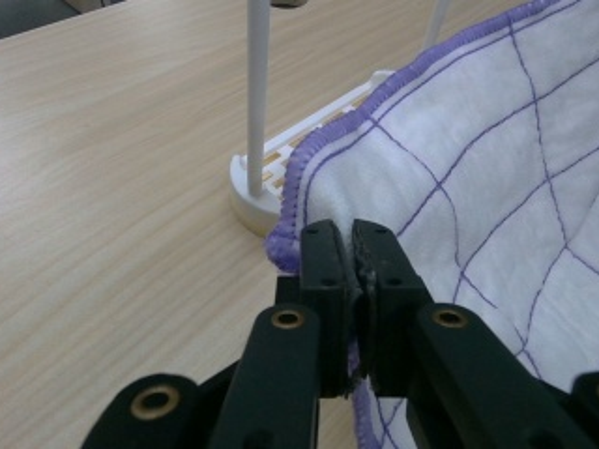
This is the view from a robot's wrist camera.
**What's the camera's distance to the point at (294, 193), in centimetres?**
12.2

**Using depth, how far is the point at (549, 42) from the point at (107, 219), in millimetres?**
252

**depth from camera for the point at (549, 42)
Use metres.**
0.200

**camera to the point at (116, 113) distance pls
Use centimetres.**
28.3

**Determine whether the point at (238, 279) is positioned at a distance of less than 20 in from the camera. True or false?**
True.

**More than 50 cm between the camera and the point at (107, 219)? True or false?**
False.

